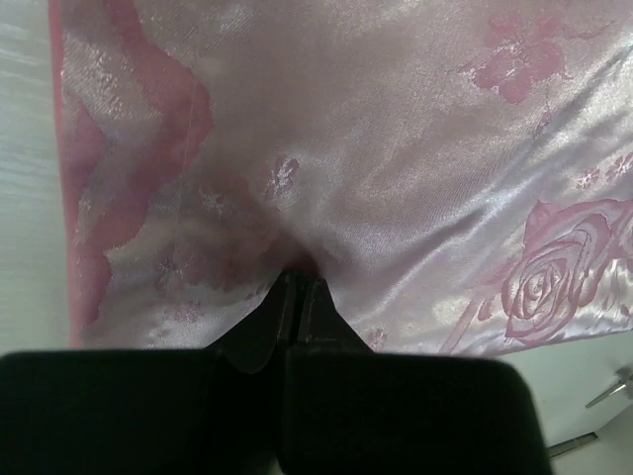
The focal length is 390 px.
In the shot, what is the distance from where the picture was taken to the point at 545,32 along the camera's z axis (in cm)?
11.9

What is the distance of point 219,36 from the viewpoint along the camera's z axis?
0.294ft

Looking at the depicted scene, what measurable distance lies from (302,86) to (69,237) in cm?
7.5

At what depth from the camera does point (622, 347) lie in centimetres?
39.1

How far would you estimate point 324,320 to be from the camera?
0.099 m

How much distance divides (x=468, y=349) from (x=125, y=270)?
171 millimetres

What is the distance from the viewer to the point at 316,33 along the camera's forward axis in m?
0.097

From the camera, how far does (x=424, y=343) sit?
19.2 cm

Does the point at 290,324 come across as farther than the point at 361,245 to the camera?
No

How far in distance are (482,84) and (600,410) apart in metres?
0.658

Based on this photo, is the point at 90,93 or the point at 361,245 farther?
the point at 361,245

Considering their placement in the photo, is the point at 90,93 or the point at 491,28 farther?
the point at 491,28

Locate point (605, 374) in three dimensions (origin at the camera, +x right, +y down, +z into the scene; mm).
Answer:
(335, 155, 446)

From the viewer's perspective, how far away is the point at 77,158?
9.3cm

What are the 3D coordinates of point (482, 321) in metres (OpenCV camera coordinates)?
(0.084, 0.040, 0.196)

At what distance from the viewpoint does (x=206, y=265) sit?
0.125 m

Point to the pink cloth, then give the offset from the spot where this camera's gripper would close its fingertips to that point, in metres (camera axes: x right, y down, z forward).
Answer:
(397, 147), offset (0.032, -0.047, -0.024)
